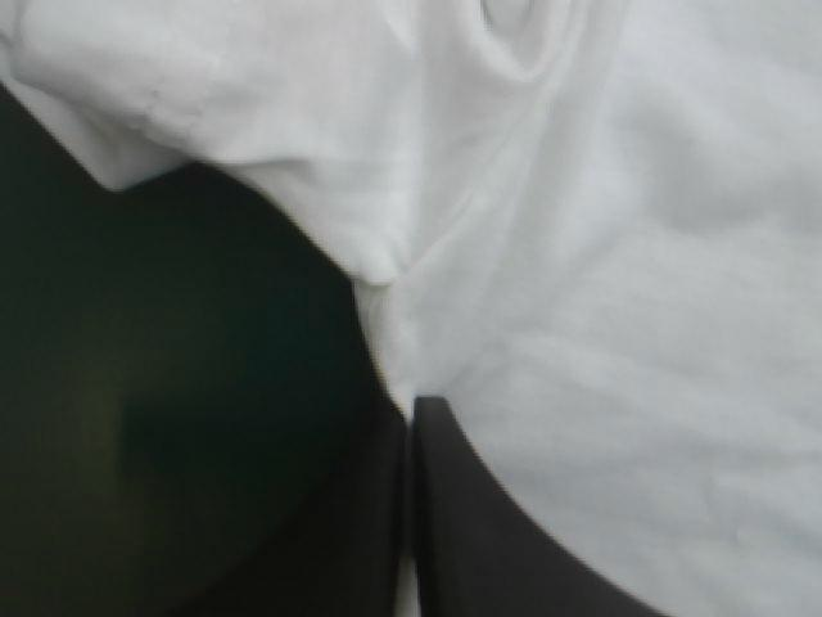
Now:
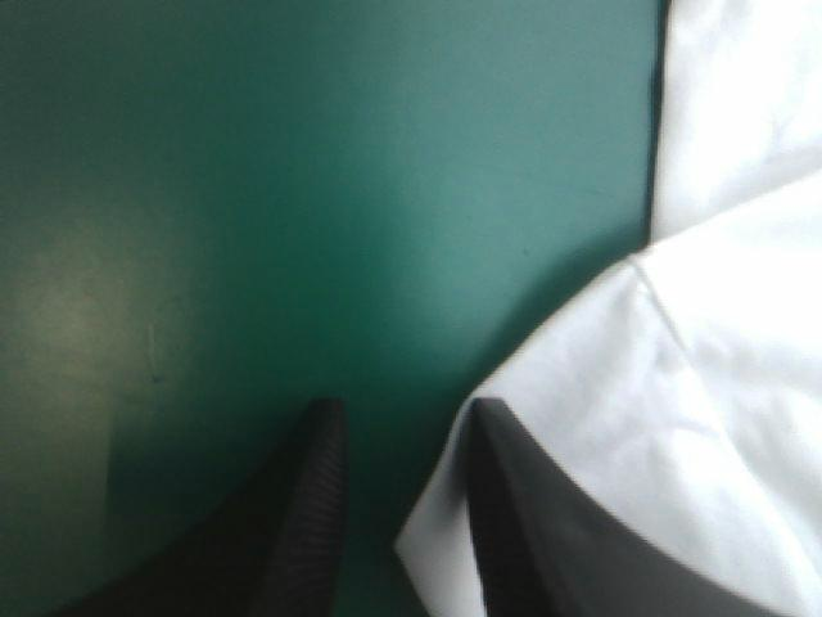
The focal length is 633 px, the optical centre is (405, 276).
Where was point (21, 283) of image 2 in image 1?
out of view
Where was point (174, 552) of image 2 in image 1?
on the gripper
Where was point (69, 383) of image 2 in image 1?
out of view
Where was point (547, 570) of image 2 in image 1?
on the gripper
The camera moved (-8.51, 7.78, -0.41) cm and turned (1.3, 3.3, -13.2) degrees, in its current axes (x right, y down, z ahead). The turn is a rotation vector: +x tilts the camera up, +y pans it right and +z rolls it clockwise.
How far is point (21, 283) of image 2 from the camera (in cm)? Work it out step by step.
Match in image 1: out of view, so can't triangulate
Depth by eye: about 11.9 cm
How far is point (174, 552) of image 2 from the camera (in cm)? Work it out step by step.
Match in image 1: it moves with the camera, so can't triangulate
Depth by eye: about 7.0 cm
